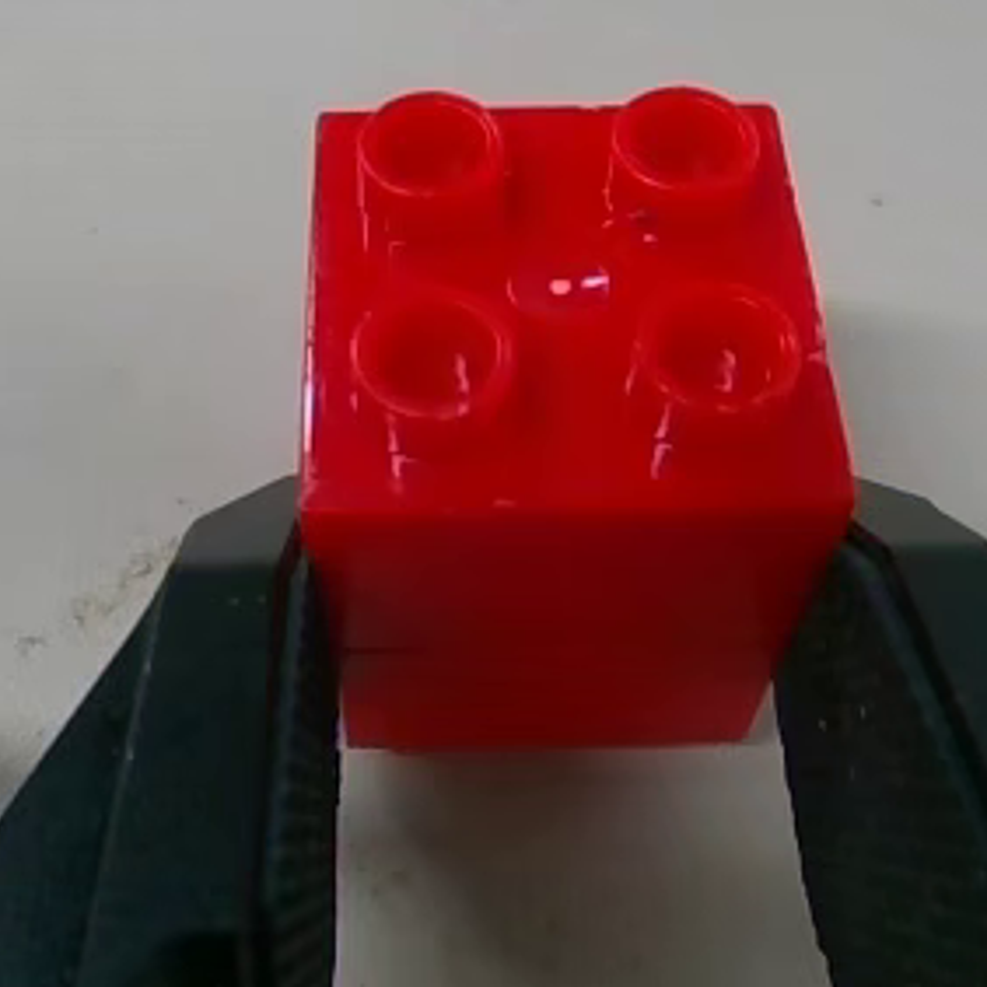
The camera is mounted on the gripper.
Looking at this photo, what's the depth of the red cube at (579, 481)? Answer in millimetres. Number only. 75
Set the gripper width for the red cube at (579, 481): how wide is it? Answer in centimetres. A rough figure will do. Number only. 3
